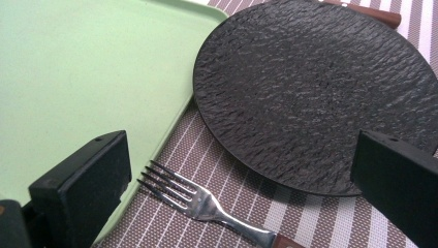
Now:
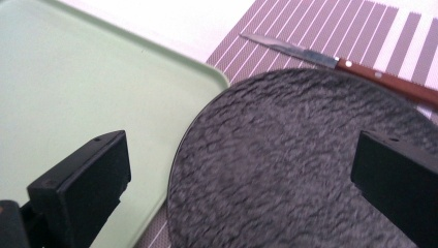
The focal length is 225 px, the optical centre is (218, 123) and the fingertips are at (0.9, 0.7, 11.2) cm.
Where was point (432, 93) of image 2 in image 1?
[390, 15]
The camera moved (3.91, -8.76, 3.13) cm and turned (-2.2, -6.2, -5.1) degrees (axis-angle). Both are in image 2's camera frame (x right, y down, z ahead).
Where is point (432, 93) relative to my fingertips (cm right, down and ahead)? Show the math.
In image 1: (390, 15)
Lens distortion: small
Corrected for the turn = (390, 15) rotated by (2.2, 6.2, 5.1) degrees = (447, 12)
Parallax in y = 12 - 93 = -81 px
Pixels from centre = 12 - 123 = -111 px
Depth = (focal length × move down - pixels from centre × move ahead) / parallax = (225 × (-8.76) - (-111) × 3.13) / (-81) = (-1971 - (-347.43)) / (-81) = -1623.57 / (-81) = 20.0 cm
Right of the camera = (x - centre x) × depth / focal length = (432 - 218) × 20.0 / 225 = 19.0 cm
Down from the camera = (y - centre y) × depth / focal length = (93 - 123) × 20.0 / 225 = -2.7 cm
From the fingertips = (right, down, depth) - fingertips = (19.0, -2.7, 20.0) - (0.9, 0.7, 11.2) = (18.1, -3.4, 8.8) cm
Between the fingers? no
